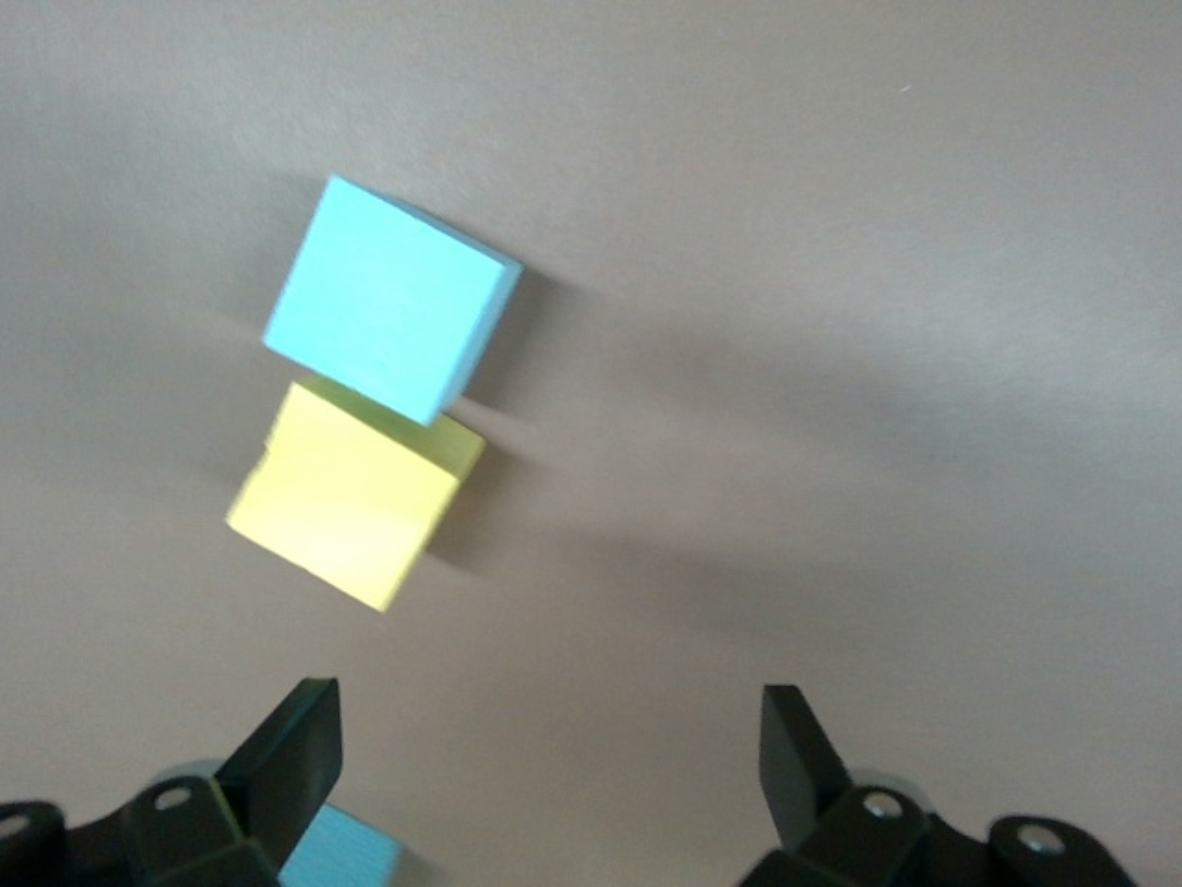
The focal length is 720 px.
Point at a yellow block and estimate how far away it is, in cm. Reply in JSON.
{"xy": [351, 488], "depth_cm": 24.6}
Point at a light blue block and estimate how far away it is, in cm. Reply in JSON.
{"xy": [392, 300], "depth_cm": 22.7}
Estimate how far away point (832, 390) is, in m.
0.296
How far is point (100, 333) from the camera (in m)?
0.290
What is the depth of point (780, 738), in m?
0.136
